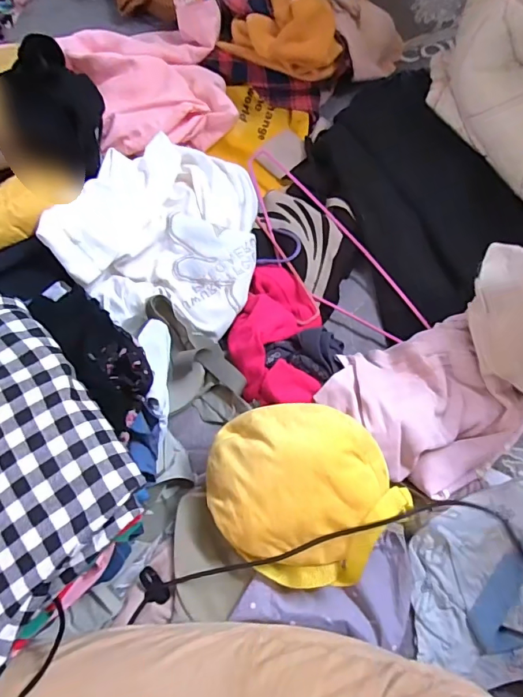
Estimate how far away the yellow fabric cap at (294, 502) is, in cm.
45.7
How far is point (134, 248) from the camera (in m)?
0.570
